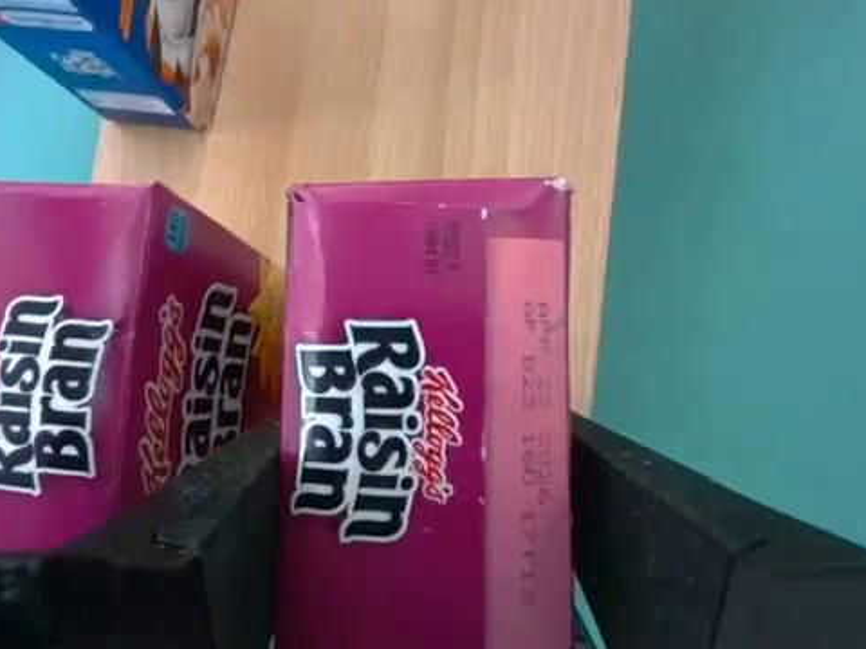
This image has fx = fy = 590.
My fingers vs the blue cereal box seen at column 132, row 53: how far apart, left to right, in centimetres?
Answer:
8 left
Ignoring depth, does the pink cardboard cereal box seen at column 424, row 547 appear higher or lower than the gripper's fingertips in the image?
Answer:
lower
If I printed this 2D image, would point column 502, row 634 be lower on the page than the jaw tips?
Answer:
yes
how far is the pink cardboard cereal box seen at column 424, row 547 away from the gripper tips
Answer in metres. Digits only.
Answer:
0.03
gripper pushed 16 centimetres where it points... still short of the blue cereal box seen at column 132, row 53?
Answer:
no
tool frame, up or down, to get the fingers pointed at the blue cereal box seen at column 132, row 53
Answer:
up
